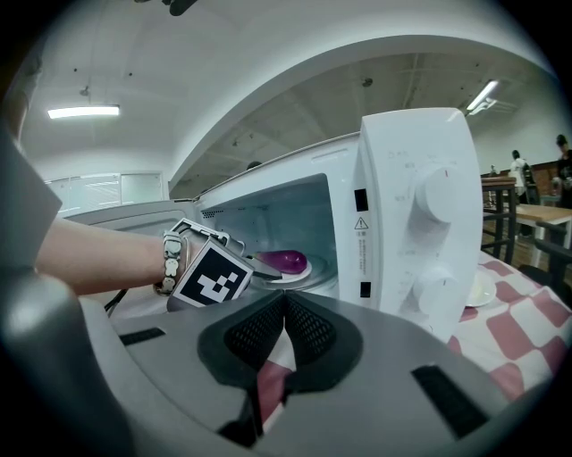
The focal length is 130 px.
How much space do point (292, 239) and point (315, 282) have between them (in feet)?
0.805

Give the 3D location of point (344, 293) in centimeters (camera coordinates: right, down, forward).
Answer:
(7.2, 8.5, 15.5)

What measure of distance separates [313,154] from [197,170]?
4.891 meters

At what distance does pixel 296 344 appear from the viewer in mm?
83

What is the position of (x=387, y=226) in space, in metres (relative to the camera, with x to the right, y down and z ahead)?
(0.080, -0.001, 0.094)

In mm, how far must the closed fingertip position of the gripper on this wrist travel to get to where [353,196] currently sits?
116

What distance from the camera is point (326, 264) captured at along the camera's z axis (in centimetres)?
30.8

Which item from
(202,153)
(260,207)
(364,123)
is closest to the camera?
(364,123)

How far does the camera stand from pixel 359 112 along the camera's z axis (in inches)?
100.19

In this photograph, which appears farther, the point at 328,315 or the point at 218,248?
the point at 218,248

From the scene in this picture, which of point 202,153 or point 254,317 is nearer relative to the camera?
point 254,317

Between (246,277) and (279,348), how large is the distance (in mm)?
135

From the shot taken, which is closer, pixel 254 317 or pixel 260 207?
pixel 254 317

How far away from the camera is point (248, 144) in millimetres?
3274

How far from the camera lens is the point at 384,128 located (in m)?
0.079

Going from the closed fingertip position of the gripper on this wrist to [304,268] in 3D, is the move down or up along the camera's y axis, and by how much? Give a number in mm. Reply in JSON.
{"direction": "down", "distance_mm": 28}

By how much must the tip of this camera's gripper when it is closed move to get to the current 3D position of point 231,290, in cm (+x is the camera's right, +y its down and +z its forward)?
(-4.4, 0.5, 0.4)

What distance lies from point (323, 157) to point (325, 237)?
1.003 ft

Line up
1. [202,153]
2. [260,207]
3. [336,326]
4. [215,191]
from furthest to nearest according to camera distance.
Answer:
[202,153] → [260,207] → [215,191] → [336,326]

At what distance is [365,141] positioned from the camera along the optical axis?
0.309 ft

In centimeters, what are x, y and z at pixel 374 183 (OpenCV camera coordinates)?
(7.3, -3.7, 10.0)

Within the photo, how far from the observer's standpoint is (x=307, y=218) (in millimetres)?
434

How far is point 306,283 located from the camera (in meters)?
0.238

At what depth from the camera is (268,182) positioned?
6.98 inches

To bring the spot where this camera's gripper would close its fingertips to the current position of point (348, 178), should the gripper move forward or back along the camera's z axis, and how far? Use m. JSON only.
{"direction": "forward", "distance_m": 0.024}

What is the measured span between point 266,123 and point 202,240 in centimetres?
359.1

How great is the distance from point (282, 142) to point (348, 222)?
4352mm
